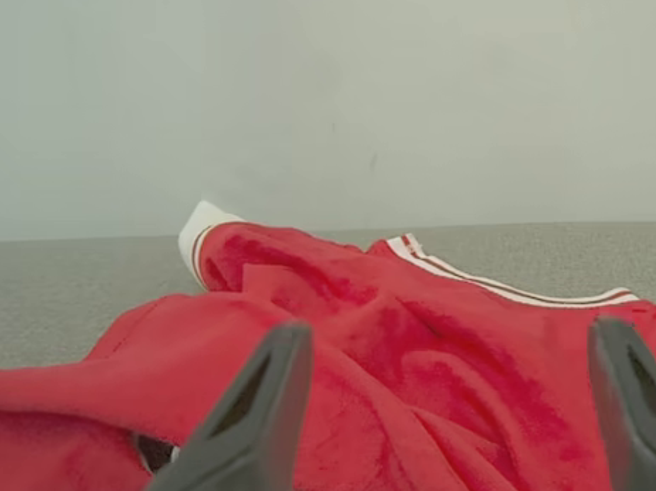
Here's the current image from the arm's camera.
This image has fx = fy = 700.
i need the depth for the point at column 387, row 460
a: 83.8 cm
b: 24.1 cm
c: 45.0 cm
b

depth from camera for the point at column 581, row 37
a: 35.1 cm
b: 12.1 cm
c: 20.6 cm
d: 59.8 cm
d

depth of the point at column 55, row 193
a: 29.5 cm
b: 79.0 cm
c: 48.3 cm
b

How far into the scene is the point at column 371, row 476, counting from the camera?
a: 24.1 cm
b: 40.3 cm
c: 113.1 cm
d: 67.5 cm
a

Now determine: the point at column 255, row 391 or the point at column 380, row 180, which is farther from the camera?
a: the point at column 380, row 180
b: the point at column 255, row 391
a

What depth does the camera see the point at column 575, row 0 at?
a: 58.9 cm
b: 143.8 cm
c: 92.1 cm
a

